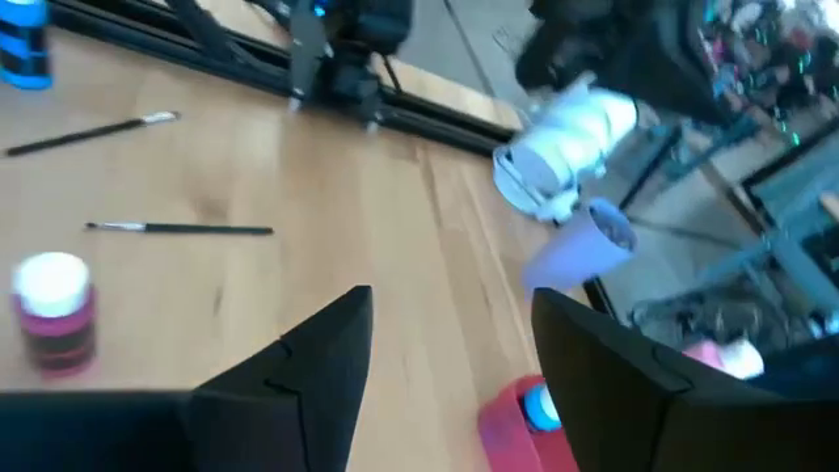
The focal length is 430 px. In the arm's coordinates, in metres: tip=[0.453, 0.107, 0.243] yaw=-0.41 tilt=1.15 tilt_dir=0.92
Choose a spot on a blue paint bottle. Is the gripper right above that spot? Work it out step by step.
Blue paint bottle: at (28, 78)
Going straight down, the gripper lands: below the image
Offset right in the image ≈ -0.262 m
Offset up in the image ≈ 0.277 m
Image right, in the arm's axes = (cos(yaw), sin(yaw)) = (cos(-0.41), sin(-0.41)) = (0.917, -0.399)
Image up, in the arm's axes = (-sin(yaw), cos(yaw)) = (0.399, 0.917)
Move = offset right × image right + offset up × image up = -0.262 × (0.917, -0.399) + 0.277 × (0.399, 0.917) = (-0.130, 0.359) m
Goal = tip + move = (0.453, 0.107) + (-0.130, 0.359) = (0.323, 0.466) m
Length of the move = √((-0.130)² + 0.359²) = 0.382 m
Lined up (within 0.02 m)? 0.382 ≥ 0.02, so no
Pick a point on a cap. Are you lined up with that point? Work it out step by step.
Cap: at (50, 281)
Going straight down, the gripper lands: below the image
Offset right in the image ≈ -0.133 m
Offset up in the image ≈ 0.061 m
Image right, in the arm's axes = (cos(yaw), sin(yaw)) = (cos(-0.41), sin(-0.41)) = (0.917, -0.399)
Image up, in the arm's axes = (-sin(yaw), cos(yaw)) = (0.399, 0.917)
Move = offset right × image right + offset up × image up = -0.133 × (0.917, -0.399) + 0.061 × (0.399, 0.917) = (-0.098, 0.109) m
Goal = tip + move = (0.453, 0.107) + (-0.098, 0.109) = (0.355, 0.216) m
Length of the move = √((-0.098)² + 0.109²) = 0.147 m
Lined up (within 0.02 m)? 0.147 ≥ 0.02, so no
